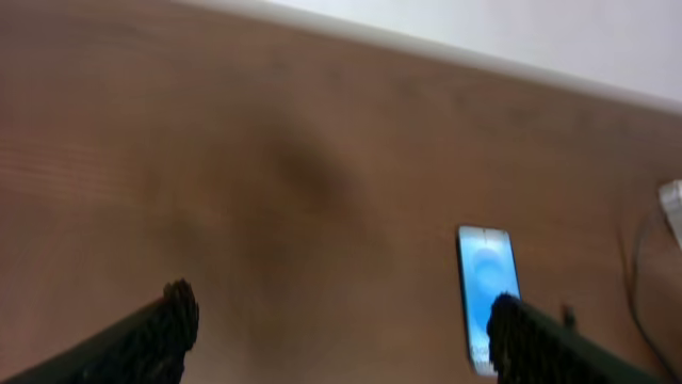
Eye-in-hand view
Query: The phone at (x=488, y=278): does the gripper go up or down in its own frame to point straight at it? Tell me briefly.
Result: The gripper should go down.
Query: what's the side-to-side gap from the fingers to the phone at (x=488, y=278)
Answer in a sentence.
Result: Seen from the wrist camera, the phone at (x=488, y=278) is offset from the fingertips by 17.8 centimeters right.
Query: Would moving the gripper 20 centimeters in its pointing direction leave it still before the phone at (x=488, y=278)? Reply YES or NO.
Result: YES
